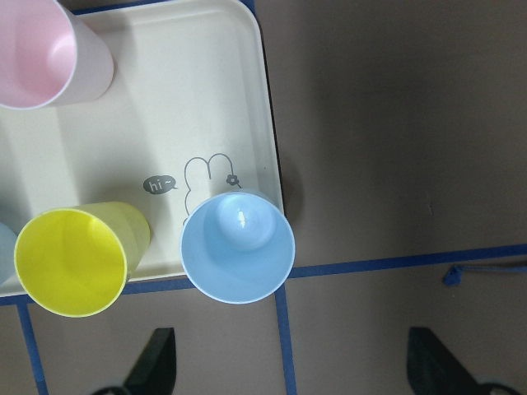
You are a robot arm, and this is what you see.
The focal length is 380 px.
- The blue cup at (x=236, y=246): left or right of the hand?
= left
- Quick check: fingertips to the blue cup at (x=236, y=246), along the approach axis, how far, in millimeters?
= 176
